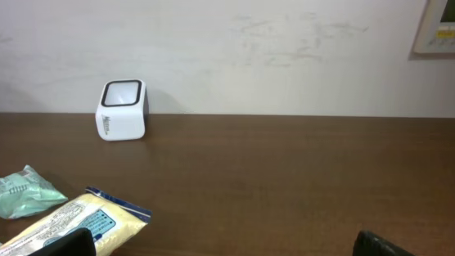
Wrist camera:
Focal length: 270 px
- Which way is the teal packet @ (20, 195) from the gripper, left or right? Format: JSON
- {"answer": "left"}
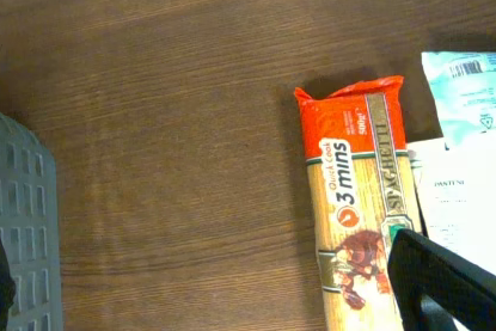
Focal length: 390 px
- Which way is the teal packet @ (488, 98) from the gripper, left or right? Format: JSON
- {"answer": "right"}
